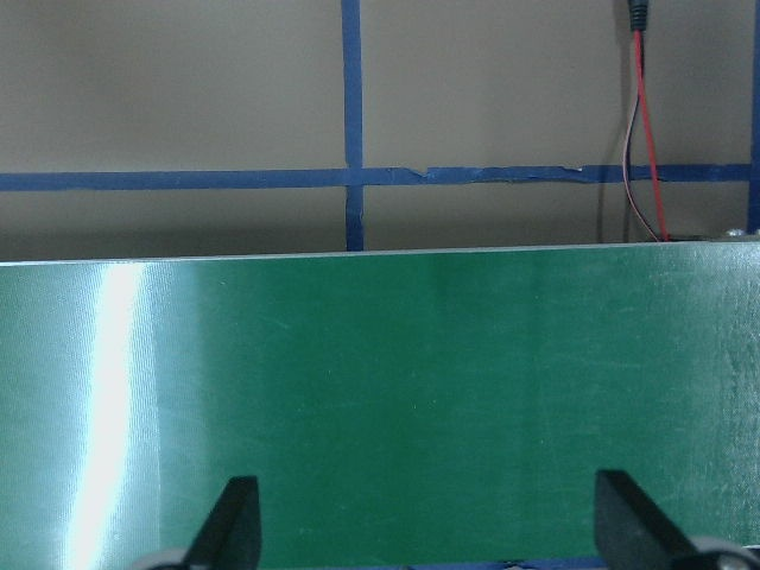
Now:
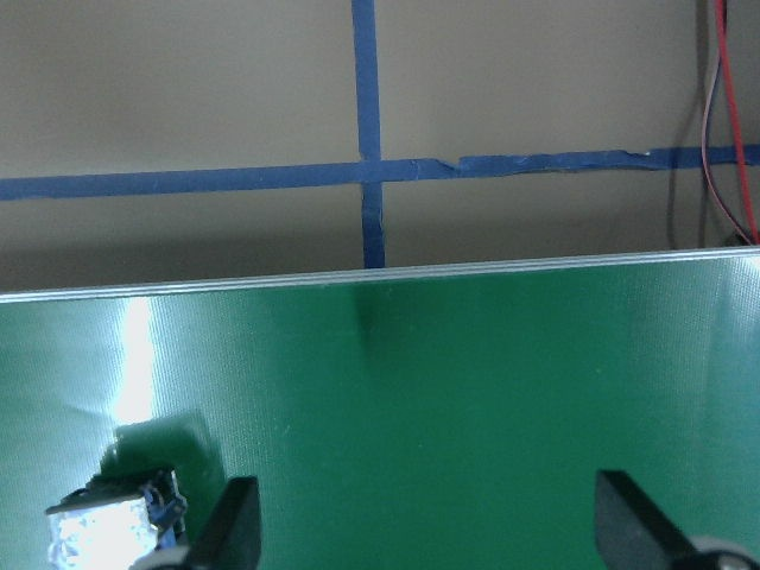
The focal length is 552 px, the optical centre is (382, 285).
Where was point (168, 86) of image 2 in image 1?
[189, 101]
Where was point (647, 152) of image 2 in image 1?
[580, 168]
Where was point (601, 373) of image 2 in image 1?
[531, 336]
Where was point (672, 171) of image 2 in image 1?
[601, 184]
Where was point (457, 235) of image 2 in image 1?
[424, 232]
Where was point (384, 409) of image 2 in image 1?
[358, 361]
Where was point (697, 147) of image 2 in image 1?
[620, 165]
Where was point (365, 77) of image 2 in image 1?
[351, 100]
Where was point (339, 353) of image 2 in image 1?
[323, 314]
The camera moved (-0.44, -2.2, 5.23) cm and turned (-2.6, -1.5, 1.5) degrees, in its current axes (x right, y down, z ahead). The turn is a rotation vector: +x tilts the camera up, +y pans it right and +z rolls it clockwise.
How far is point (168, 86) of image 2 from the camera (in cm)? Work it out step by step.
Same point in image 1: (189, 101)
Lens distortion: small
Without the rotation = (189, 101) rotated by (2.6, 1.5, -1.5) degrees = (197, 80)
Shift in x = 197 − 168 = 29 px
Pixels from centre = 197 − 382 = -185 px
Depth = (focal length × move right − pixels from centre × move ahead) / shift = (552 × (-0.44) − (-185) × 5.23) / 29 = (-242.88 − (-967.55)) / 29 = 724.67 / 29 = 25.0 cm
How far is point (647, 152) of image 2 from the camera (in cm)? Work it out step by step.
Same point in image 1: (580, 168)
Lens distortion: small
Without the rotation = (580, 168) rotated by (2.6, 1.5, -1.5) degrees = (595, 135)
Shift in x = 595 − 647 = -52 px
Pixels from centre = 595 − 382 = 213 px
Depth = (focal length × move right − pixels from centre × move ahead) / shift = (552 × (-0.44) − 213 × 5.23) / (-52) = (-242.88 − 1113.99) / (-52) = -1356.87 / (-52) = 26.1 cm
